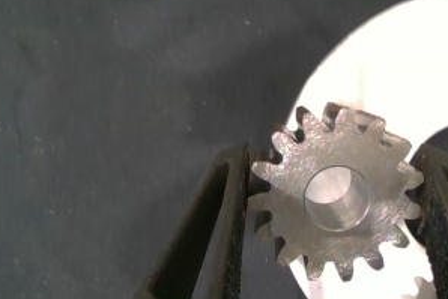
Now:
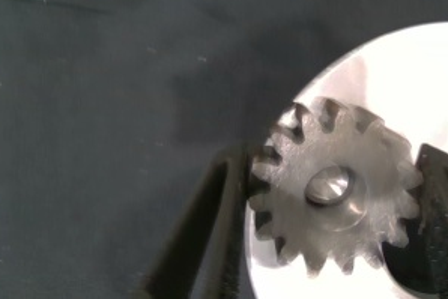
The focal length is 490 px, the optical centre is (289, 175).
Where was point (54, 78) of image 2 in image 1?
[109, 38]
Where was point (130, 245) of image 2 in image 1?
[174, 197]
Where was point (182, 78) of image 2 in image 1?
[227, 40]
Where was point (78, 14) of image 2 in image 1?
out of view
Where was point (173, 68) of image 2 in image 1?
[219, 30]
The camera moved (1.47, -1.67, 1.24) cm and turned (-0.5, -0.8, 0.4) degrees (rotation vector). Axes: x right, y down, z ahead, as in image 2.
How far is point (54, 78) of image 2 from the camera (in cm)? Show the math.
In image 1: (109, 38)
Lens distortion: small
Corrected for the turn = (109, 38) rotated by (0.5, 0.8, -0.4) degrees = (115, 35)
Parallax in x = 115 − 54 = 61 px
Pixels from centre = 115 − 289 = -174 px
Depth = (focal length × move right − pixels from centre × move ahead) / parallax = (490 × 1.47 − (-174) × 1.24) / 61 = (720.3 − (-215.76)) / 61 = 936.06 / 61 = 15.3 cm
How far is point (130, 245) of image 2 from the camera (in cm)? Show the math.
In image 1: (174, 197)
Lens distortion: small
Corrected for the turn = (174, 197) rotated by (0.5, 0.8, -0.4) degrees = (181, 193)
Parallax in y = 193 − 245 = -52 px
Pixels from centre = 193 − 175 = 18 px
Depth = (focal length × move down − pixels from centre × move ahead) / parallax = (490 × (-1.67) − 18 × 1.24) / (-52) = (-818.3 − 22.32) / (-52) = -840.62 / (-52) = 16.2 cm
